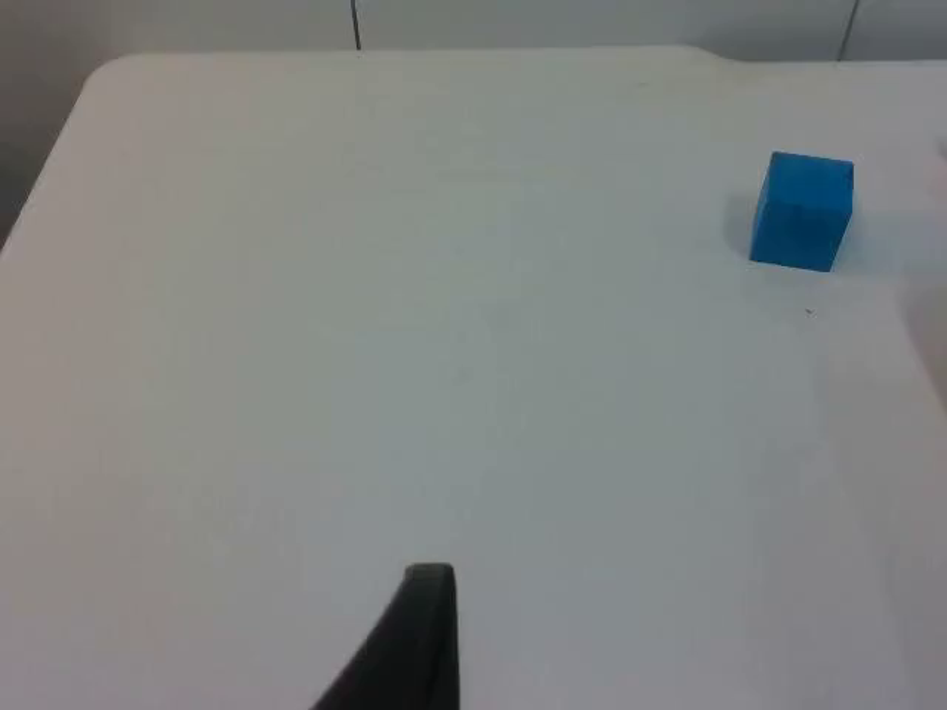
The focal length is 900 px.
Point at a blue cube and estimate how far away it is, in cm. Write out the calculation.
Pixel: (802, 212)
Edge pixels: (795, 267), (811, 155)
Span in the image = √((811 − 795)² + (267 − 155)²) = 113 px
Real span ≈ 6.9 cm
Depth = focal length × real span / span in the image = 900 × 6.9 / 113 = 55.0 cm
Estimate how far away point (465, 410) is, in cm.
50.2
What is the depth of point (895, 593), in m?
0.43
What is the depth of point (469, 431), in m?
0.49
